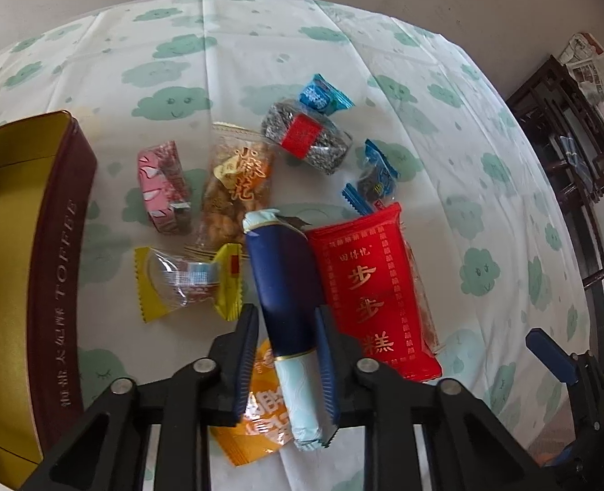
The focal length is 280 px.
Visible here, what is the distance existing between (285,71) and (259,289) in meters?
0.225

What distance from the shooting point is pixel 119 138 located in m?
0.170

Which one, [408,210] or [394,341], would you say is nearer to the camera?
[394,341]

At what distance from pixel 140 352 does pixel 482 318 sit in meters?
0.262

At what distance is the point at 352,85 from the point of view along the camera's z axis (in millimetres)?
256

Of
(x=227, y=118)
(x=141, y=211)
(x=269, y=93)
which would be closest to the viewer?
(x=141, y=211)

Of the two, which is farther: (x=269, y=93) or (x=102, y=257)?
(x=269, y=93)

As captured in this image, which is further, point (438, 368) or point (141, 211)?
point (141, 211)

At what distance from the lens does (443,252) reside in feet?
0.694

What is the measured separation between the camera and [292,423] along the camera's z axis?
4.11 inches

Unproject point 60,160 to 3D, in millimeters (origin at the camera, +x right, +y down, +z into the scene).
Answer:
(-137, -48, 108)

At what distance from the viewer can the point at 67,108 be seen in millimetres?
164

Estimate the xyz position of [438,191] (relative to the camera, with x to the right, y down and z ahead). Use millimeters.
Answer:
(128, -50, 234)

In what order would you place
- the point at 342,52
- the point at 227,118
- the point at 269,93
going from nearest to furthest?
the point at 227,118, the point at 269,93, the point at 342,52

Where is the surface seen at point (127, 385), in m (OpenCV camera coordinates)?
(-0.048, 0.039, 0.059)

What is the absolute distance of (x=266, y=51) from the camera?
0.801 feet

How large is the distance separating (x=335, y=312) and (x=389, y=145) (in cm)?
16.3

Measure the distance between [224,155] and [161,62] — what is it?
159mm

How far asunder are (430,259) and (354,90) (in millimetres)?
185

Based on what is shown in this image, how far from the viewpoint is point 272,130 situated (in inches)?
7.01

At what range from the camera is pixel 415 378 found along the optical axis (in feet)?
0.453

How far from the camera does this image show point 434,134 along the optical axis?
0.872ft

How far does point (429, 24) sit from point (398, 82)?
4.024ft
